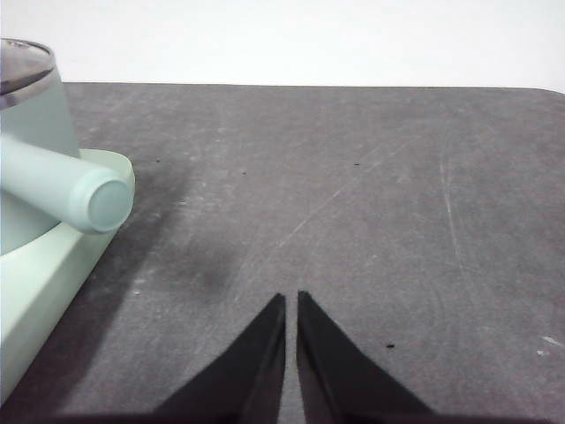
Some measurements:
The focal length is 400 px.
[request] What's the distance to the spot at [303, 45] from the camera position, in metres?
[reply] It's about 0.645m away.
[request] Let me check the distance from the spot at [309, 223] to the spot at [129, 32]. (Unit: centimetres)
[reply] It comes to 50.0cm.
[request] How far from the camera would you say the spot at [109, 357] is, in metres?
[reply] Close to 0.237m.
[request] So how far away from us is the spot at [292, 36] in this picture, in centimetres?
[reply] Close to 63.8cm.
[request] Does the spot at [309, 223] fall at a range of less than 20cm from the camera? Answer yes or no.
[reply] No
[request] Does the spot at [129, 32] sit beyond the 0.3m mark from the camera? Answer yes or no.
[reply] Yes
